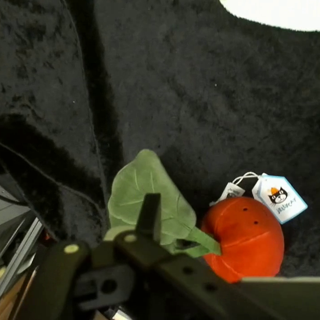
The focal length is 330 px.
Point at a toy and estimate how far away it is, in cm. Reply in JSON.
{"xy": [254, 238], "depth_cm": 27.9}
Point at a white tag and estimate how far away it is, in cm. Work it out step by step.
Position in the image: (279, 199)
Endpoints: (258, 176), (297, 215)
Apparent size = sqrt((297 - 258)^2 + (215 - 176)^2) = 55 px
Physical size ≈ 5.6 cm
Depth = focal length * physical size / apparent size = 330 * 5.6 / 55 = 33.6 cm
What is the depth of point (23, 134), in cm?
39.1
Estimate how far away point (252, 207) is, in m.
0.29
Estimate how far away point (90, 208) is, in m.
0.39
